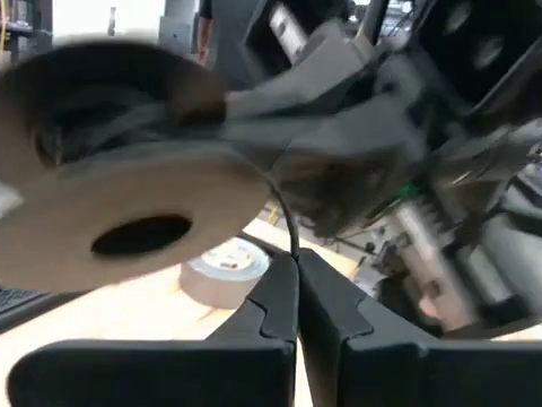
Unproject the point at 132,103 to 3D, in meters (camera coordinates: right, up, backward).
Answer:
(-0.033, 0.024, -0.087)

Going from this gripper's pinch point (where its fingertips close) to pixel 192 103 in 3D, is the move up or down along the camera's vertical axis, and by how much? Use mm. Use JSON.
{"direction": "up", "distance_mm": 47}

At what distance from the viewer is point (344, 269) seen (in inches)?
26.88

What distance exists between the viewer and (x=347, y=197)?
0.456 ft

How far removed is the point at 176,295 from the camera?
0.523 metres

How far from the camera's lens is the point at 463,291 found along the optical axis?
0.127 m

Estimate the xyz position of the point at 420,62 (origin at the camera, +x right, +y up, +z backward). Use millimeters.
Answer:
(58, 55, -144)

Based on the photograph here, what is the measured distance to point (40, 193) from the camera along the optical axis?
0.222 ft

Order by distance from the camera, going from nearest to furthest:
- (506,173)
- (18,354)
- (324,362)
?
(324,362) → (506,173) → (18,354)

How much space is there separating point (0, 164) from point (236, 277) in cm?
44.9

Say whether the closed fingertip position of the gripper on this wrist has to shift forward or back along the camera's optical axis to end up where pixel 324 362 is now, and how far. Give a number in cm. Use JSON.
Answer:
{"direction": "back", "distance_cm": 3.7}

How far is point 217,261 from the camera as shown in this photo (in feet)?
1.801

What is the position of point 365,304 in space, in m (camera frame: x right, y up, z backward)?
(0.018, -0.020, -0.071)

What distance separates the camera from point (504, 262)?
0.125m

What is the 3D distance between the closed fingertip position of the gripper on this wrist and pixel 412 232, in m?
0.054

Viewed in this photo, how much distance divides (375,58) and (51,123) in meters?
0.118

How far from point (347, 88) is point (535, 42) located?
5.8 cm

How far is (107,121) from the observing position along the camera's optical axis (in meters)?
0.084

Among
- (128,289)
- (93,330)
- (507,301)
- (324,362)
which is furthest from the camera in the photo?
(128,289)

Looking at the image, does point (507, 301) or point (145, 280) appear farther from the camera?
point (145, 280)

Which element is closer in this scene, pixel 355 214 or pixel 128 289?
pixel 355 214

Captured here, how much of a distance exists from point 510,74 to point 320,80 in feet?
0.204

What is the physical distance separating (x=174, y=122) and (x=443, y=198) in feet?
0.319

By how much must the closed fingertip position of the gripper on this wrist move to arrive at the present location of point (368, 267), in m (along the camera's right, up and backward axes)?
(0.166, -0.093, -0.545)

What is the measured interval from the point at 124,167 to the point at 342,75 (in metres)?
0.090

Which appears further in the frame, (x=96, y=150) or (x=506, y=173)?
(x=506, y=173)

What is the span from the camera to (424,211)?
138 millimetres
